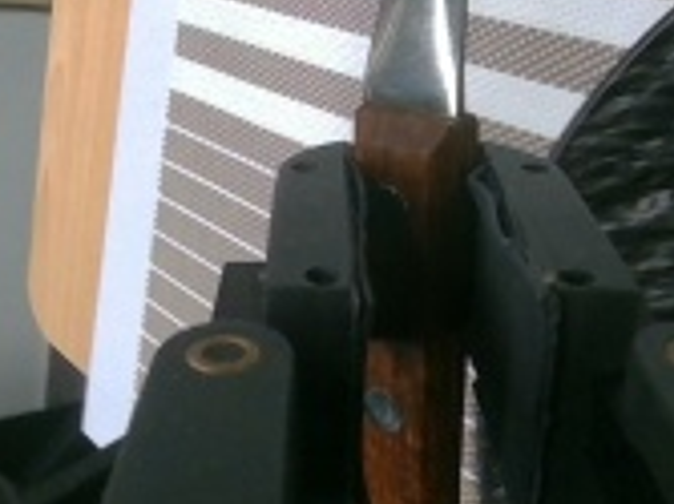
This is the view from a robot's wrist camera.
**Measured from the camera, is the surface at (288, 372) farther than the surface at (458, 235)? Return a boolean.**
False

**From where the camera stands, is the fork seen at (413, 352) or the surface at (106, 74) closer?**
Comparing the fork seen at (413, 352) with the surface at (106, 74), the nearer to the camera is the fork seen at (413, 352).

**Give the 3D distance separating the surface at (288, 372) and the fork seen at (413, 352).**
A string stretched from the surface at (288, 372) to the fork seen at (413, 352) would measure 30 millimetres.

